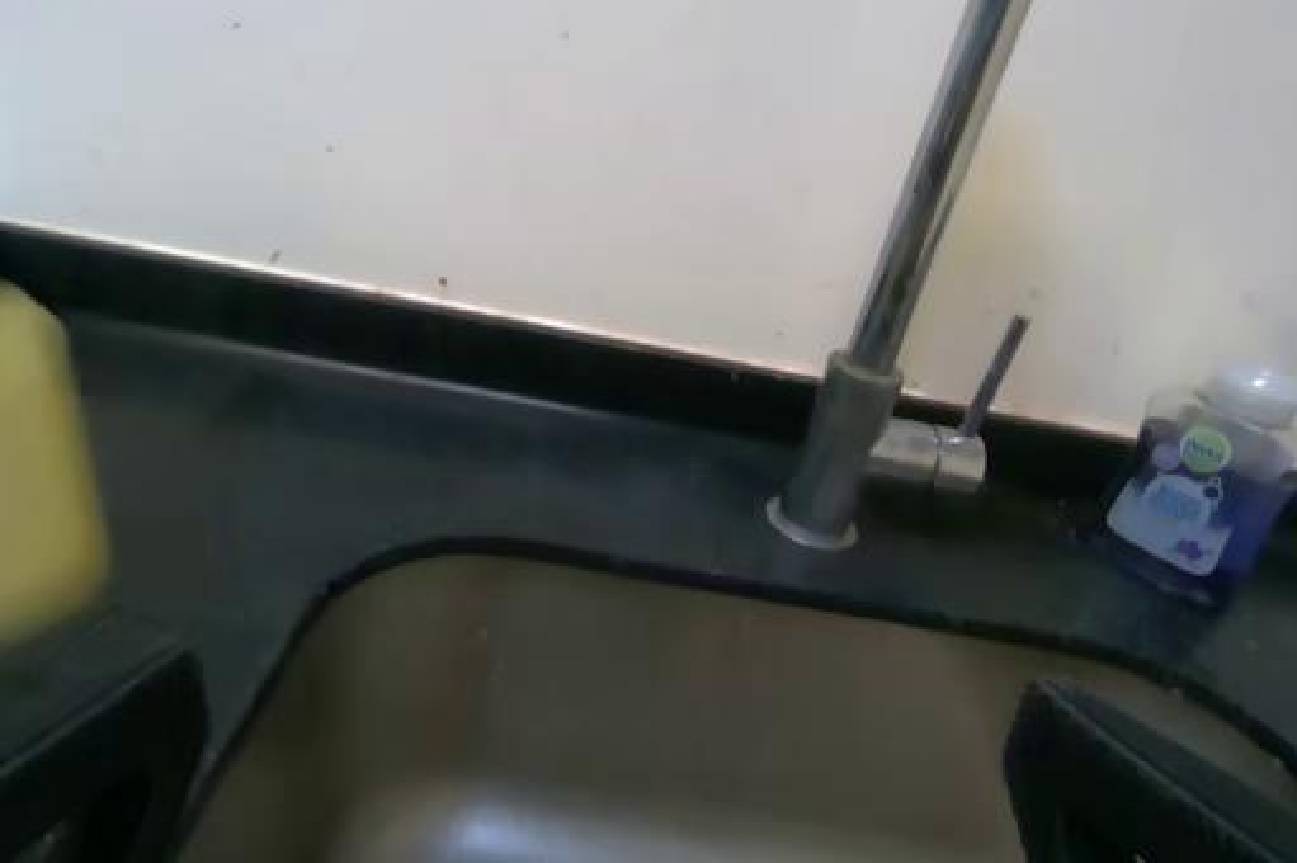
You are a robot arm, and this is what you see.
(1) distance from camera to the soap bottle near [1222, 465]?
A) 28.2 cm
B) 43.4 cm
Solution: B)
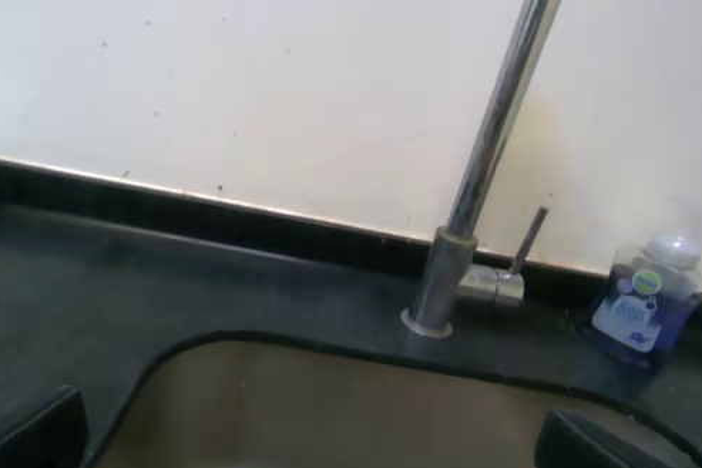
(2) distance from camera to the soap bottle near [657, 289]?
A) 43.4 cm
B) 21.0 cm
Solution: A)
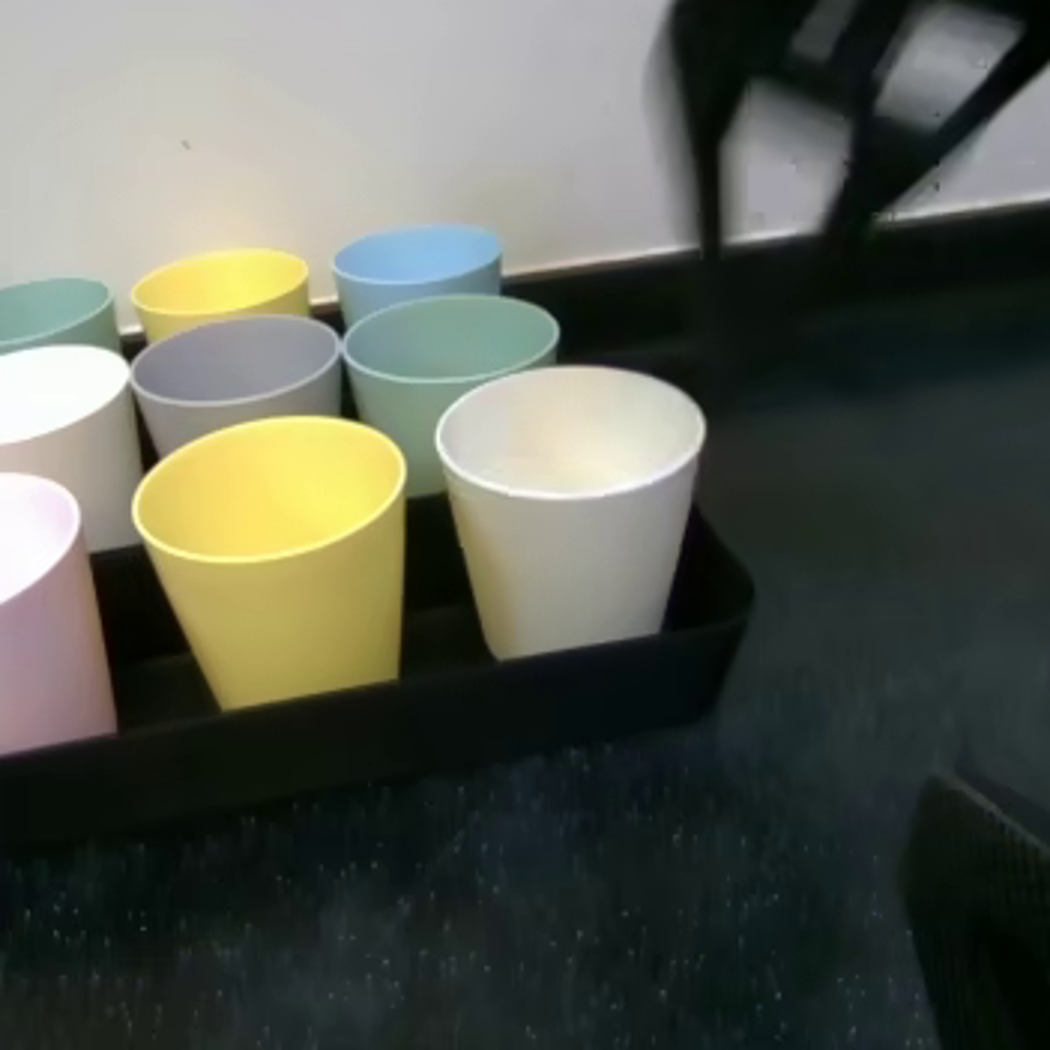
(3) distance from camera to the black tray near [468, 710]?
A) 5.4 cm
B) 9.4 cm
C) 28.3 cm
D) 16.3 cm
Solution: C)
